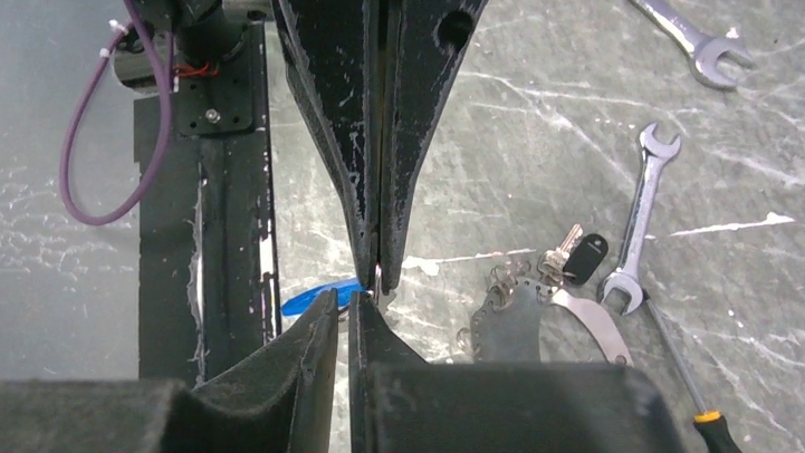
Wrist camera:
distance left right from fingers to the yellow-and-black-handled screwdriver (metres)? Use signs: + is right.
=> 0.257
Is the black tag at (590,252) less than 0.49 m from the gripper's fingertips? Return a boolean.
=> true
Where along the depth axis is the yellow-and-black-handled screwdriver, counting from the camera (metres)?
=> 0.350
